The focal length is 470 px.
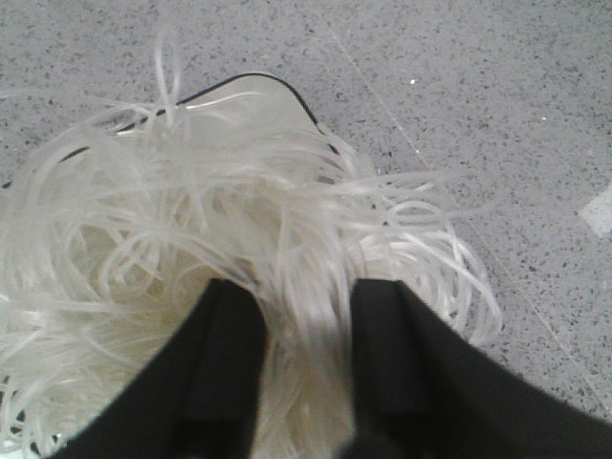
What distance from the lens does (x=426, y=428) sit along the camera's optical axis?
78 millimetres

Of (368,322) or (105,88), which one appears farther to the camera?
(105,88)

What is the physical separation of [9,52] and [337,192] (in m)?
0.193

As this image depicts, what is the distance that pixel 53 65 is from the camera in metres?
0.228

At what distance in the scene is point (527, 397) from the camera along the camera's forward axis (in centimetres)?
7.1

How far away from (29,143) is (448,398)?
0.213m

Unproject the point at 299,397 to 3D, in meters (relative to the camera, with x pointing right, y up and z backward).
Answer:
(-0.002, -0.044, -0.109)

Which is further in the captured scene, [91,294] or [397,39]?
[397,39]

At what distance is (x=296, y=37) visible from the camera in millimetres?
256

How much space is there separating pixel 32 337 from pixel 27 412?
0.024 m

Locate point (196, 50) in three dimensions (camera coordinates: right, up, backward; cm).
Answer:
(-5.7, 8.1, -24.3)

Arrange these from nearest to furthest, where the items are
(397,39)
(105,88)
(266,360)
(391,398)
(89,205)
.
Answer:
1. (391,398)
2. (266,360)
3. (89,205)
4. (105,88)
5. (397,39)

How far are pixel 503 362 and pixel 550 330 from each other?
3.1cm

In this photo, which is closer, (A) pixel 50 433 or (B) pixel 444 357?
(B) pixel 444 357

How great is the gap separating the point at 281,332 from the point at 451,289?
0.385 ft

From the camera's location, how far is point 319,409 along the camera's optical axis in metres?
0.108

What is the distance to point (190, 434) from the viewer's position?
0.072m

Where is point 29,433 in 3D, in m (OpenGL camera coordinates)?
(-0.077, -0.063, -0.131)

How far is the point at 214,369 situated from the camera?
0.082m

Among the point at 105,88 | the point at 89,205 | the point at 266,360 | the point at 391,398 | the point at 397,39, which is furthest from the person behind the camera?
the point at 397,39

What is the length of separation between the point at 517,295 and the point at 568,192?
68mm

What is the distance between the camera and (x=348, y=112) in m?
0.248

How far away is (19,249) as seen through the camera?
0.410ft
